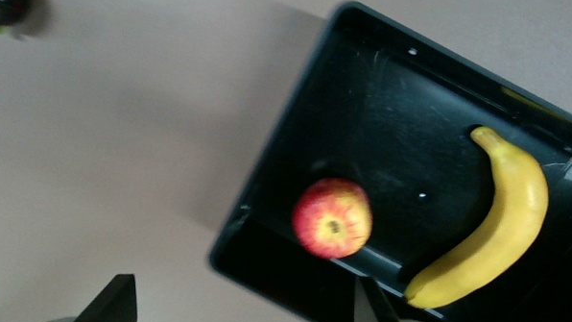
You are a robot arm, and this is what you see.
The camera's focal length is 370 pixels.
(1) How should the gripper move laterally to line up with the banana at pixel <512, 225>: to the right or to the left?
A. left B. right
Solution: B
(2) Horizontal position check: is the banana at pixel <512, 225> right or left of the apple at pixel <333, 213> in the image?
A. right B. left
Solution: A
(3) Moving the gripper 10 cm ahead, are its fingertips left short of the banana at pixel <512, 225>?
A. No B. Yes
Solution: B
